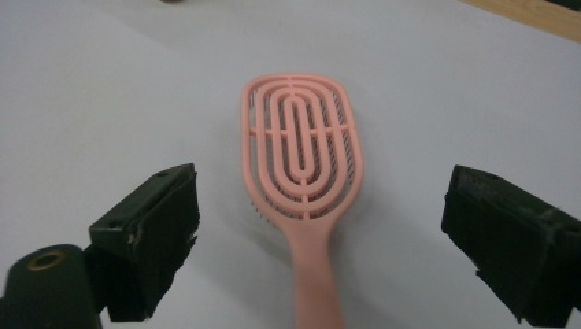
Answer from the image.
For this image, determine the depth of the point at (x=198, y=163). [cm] 21.2 cm
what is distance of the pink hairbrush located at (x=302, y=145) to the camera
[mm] 190 mm
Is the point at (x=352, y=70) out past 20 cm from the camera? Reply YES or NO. YES
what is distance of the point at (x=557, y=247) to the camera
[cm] 6.0 cm
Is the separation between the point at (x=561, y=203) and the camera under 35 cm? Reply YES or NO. YES
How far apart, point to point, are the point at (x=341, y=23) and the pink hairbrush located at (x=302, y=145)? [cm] 16.7 cm
